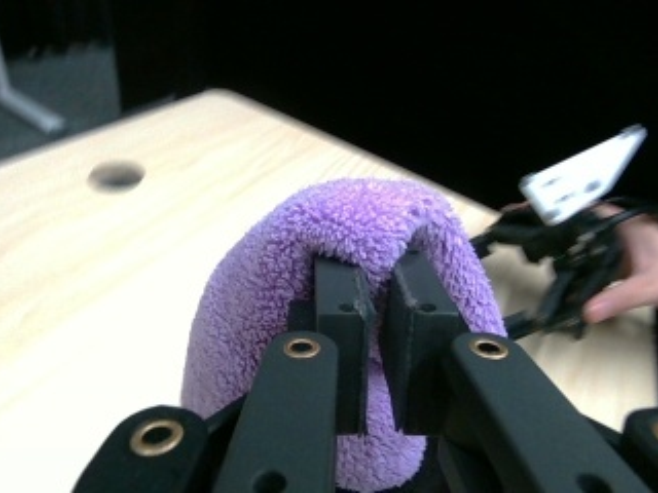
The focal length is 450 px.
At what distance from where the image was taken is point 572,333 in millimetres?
343

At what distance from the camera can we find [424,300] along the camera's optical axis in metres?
0.081

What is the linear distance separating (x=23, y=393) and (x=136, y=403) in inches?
2.59

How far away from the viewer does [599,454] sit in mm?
51

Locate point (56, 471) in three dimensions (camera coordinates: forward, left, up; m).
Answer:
(0.237, 0.146, -0.121)

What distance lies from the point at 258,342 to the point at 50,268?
0.302 meters

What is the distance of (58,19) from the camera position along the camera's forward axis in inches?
86.41

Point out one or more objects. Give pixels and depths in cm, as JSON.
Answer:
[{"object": "cloth", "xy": [354, 218], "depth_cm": 9.7}]

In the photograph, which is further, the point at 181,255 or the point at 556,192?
the point at 181,255

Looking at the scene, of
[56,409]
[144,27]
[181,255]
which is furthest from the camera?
[144,27]

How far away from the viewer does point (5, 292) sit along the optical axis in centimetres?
31.6

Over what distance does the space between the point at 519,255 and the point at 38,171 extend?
19.30 inches

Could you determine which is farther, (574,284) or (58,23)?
(58,23)

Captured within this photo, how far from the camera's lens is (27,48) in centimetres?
213.2

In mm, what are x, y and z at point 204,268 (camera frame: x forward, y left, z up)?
(372, 104, -18)

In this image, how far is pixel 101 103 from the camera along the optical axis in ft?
6.323

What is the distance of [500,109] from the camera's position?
0.655 m

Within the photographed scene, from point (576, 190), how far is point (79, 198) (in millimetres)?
421
